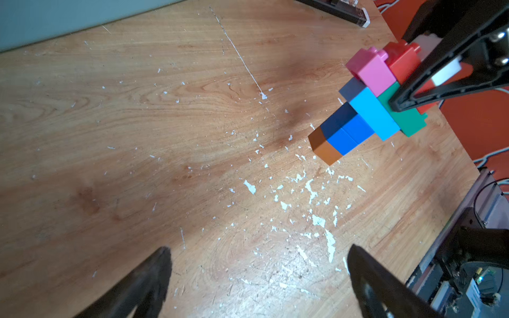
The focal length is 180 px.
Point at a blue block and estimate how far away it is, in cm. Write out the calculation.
Pixel: (358, 94)
Edge pixels: (347, 82), (392, 135)
Size in the image = sqrt((392 - 347)**2 + (135 - 82)**2) = 70 px
Actual size ~ 6.7 cm
Distance = focal length * actual size / size in the image = 180 * 6.7 / 70 = 17.2 cm
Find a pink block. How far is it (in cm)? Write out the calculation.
Pixel: (366, 65)
Edge pixels: (357, 51), (391, 85)
Size in the image = sqrt((391 - 357)**2 + (85 - 51)**2) = 48 px
Actual size ~ 4.1 cm
Distance = focal length * actual size / size in the image = 180 * 4.1 / 48 = 15.4 cm
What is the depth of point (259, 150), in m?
0.26
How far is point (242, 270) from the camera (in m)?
0.20
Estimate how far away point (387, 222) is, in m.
0.31
